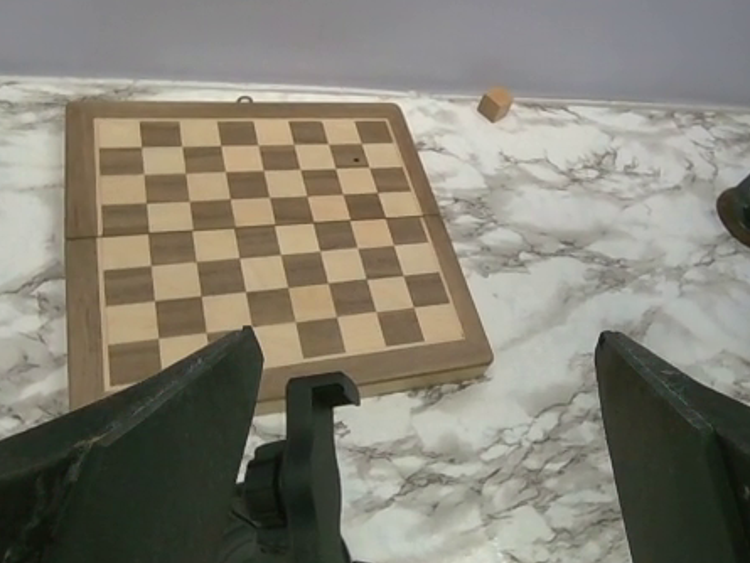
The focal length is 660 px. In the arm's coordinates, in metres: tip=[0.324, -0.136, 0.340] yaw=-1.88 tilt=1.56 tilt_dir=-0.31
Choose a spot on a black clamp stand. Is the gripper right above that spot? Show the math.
Black clamp stand: pixel (307, 530)
Where the gripper would land: (336, 519)
Offset right in the image ≈ -0.011 m
Offset up in the image ≈ -0.009 m
Image right, in the arm's axes = (cos(yaw), sin(yaw)) = (cos(-1.88), sin(-1.88)) = (-0.304, -0.953)
Image up, in the arm's axes = (-sin(yaw), cos(yaw)) = (0.953, -0.304)
Move = offset right * image right + offset up * image up = -0.011 * (-0.304, -0.953) + (-0.009) * (0.953, -0.304) = (-0.005, 0.013) m
Target = tip + move = (0.324, -0.136) + (-0.005, 0.013) = (0.319, -0.123) m
Length of the move = sqrt((-0.005)^2 + 0.013^2) = 0.014 m
Lined up (within 0.02 m)? 0.014 < 0.02, so yes
